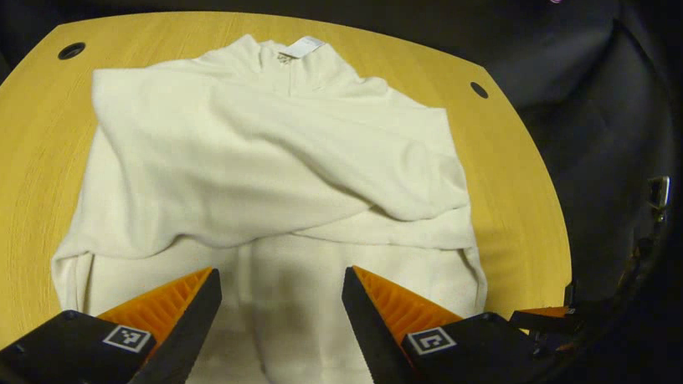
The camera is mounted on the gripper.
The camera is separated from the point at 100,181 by 179 mm.
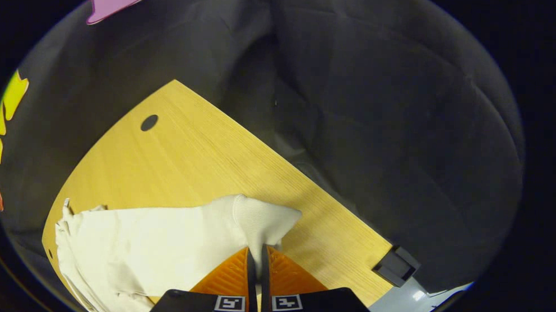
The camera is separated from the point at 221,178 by 256 mm.
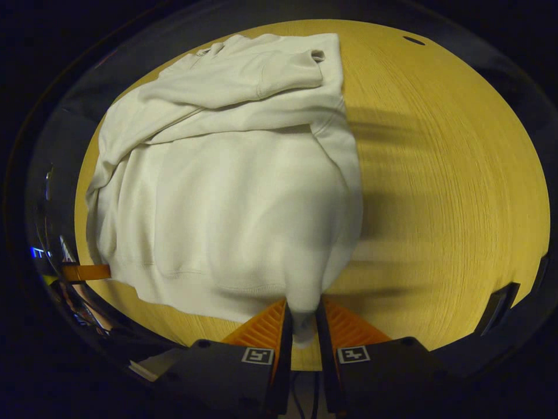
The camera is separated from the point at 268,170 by 131 mm.
